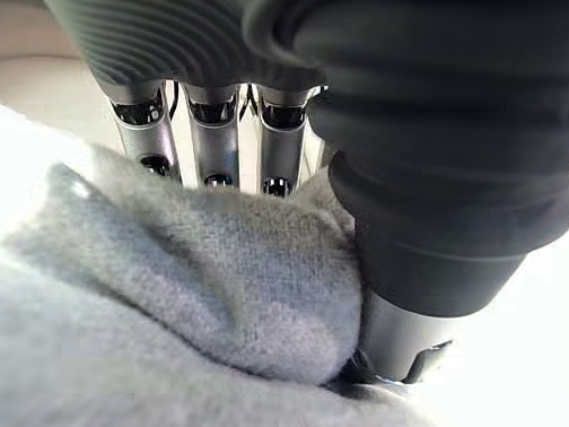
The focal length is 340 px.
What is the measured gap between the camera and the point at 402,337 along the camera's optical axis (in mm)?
79

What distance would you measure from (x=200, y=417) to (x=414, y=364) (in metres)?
0.05

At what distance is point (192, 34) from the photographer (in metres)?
0.07

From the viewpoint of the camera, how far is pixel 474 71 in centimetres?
4.9

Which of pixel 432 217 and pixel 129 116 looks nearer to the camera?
pixel 432 217

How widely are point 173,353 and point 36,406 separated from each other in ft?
0.08

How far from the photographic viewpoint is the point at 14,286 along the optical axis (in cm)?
6.7

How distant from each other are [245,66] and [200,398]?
74 millimetres

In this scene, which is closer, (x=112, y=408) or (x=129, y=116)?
(x=112, y=408)

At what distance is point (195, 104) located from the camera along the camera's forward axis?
124mm

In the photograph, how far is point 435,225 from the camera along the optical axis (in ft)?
0.20

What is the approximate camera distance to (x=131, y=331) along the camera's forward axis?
7.1cm

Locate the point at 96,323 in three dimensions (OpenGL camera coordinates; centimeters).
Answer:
(-3.8, -2.3, -6.9)

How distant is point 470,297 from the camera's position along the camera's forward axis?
73mm

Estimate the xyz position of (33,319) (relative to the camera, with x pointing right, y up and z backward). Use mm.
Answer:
(-47, -20, -64)

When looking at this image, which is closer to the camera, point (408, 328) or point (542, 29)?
point (542, 29)
